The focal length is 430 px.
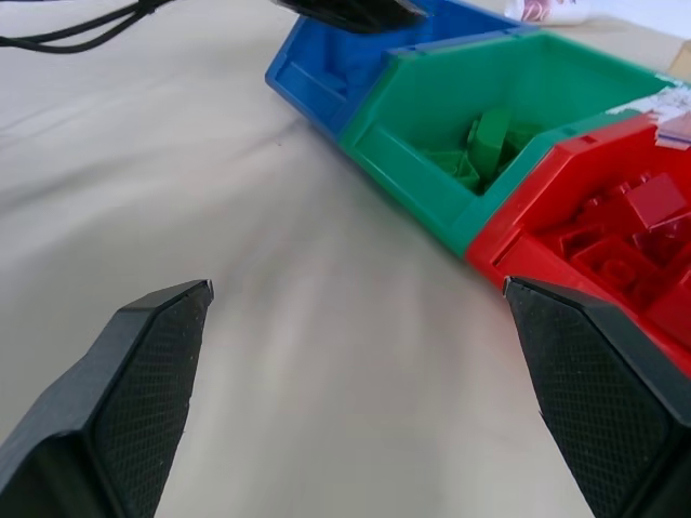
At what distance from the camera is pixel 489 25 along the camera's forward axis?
0.34 metres

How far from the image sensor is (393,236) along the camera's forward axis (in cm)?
26.9

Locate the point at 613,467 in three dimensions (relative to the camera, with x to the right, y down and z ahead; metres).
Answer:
(0.041, 0.032, 0.065)

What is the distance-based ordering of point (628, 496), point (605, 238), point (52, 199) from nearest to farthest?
point (628, 496) < point (605, 238) < point (52, 199)

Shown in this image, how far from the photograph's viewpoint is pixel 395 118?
0.913 ft

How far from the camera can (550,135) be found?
0.21m

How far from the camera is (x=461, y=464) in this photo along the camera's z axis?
169 millimetres

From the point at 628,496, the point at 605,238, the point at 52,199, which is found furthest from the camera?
the point at 52,199

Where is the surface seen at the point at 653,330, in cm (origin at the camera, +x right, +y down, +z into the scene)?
(12.8, 3.0, 17.8)

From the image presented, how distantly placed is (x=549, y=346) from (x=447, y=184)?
160 mm

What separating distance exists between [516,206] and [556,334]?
13.8 cm

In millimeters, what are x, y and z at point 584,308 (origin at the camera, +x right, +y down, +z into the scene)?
(42, 9, 75)

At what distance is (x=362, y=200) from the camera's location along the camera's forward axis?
294mm

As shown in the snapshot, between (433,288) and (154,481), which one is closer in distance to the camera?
(154,481)

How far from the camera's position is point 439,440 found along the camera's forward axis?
0.18 meters

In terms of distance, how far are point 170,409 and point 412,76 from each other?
0.815ft

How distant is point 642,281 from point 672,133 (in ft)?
0.32

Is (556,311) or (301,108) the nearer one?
(556,311)

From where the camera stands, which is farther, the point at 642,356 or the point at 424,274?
the point at 424,274

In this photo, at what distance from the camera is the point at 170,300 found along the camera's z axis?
0.08 m

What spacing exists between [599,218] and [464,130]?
5.35 inches

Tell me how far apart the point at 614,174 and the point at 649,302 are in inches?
2.97

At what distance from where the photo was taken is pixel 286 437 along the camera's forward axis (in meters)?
0.18
